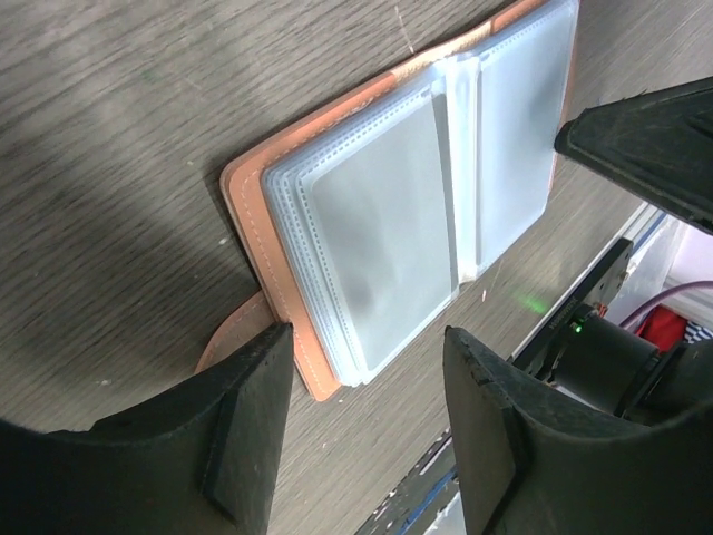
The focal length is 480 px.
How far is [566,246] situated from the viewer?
1.007 feet

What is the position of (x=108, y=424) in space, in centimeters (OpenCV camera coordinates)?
(-3.7, 2.4, 7.3)

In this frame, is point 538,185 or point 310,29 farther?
point 538,185

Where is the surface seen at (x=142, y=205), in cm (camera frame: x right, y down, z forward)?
(-4.6, -1.3, 10.5)

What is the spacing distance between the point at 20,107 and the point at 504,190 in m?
0.156

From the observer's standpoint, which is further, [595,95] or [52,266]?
[595,95]

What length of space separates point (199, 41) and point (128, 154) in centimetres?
2.7

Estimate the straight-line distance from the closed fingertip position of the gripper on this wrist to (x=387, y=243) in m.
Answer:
0.028

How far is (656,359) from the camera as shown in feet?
1.085

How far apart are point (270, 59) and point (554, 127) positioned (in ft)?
0.441

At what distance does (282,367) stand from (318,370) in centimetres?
4.2

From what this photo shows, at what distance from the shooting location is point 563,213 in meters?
0.277

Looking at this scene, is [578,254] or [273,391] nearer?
[273,391]

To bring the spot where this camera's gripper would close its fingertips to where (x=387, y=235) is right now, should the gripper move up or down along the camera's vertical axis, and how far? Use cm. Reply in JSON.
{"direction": "up", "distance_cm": 2.9}

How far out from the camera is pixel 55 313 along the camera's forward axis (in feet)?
0.336

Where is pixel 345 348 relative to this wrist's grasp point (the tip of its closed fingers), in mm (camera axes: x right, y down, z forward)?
(-7, 9, 15)

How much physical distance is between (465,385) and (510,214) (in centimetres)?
11.4

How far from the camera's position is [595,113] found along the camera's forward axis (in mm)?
159

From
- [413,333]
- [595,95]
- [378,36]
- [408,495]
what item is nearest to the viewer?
[378,36]

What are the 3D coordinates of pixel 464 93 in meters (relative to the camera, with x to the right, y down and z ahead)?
(0.033, -0.053, 0.146)

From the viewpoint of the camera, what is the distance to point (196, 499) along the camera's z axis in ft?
0.224

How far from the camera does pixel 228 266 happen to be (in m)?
0.128

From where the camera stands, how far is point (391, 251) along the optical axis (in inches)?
6.17

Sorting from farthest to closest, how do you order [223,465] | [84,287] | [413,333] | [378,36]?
1. [413,333]
2. [378,36]
3. [84,287]
4. [223,465]

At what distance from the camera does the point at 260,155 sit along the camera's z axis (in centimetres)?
11.6

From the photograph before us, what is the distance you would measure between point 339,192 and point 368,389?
0.110m

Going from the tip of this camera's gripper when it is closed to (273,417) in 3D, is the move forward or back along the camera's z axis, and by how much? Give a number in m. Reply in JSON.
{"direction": "back", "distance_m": 0.033}
